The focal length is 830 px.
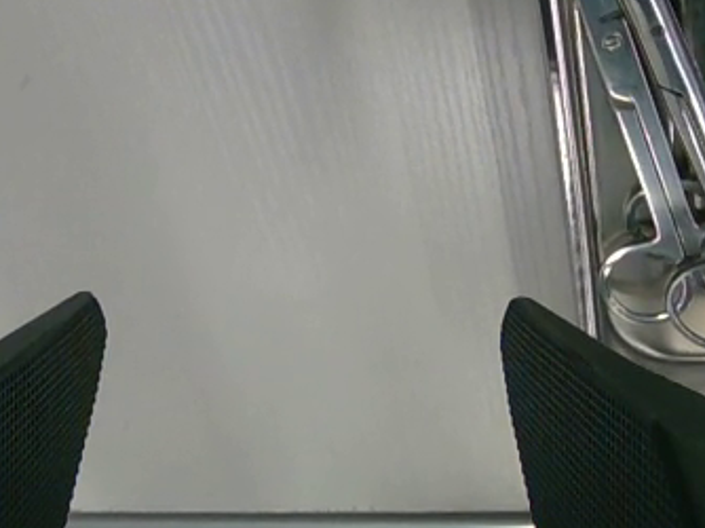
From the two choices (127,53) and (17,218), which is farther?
(17,218)

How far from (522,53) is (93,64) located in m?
0.137

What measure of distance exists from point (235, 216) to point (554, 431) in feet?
0.593

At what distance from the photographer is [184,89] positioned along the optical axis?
0.262 meters

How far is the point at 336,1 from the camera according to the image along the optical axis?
23.8cm

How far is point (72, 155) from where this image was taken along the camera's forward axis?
0.932ft

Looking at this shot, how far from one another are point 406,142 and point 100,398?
17.8 centimetres

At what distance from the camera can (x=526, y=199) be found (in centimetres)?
25.9

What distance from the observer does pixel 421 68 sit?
0.244 meters

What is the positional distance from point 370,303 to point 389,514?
105mm

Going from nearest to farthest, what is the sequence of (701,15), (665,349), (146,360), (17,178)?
(701,15), (665,349), (17,178), (146,360)

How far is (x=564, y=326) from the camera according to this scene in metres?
0.132

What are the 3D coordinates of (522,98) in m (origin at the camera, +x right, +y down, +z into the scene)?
(0.050, -0.049, 0.242)

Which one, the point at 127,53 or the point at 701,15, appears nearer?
the point at 701,15

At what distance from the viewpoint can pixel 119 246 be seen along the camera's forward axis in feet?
0.988

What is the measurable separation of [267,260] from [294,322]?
0.027m

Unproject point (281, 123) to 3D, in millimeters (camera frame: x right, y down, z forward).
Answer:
(-23, -45, 262)

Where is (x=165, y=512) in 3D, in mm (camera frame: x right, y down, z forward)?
(-85, 111, 375)

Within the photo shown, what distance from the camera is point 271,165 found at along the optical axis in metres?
0.271

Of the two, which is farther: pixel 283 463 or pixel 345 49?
pixel 283 463

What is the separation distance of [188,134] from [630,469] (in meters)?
0.206

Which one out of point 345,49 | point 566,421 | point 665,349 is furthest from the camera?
point 665,349

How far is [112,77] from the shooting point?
10.43 inches
